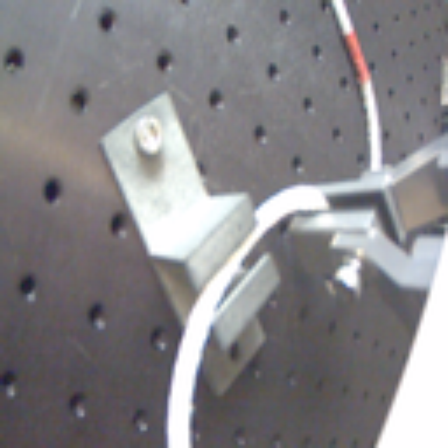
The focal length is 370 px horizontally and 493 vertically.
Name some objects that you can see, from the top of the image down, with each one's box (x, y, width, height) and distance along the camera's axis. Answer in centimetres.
1. silver metal bracket: [102, 94, 178, 302], 12.0 cm
2. silver metal screw: [133, 116, 28, 42], 12.3 cm

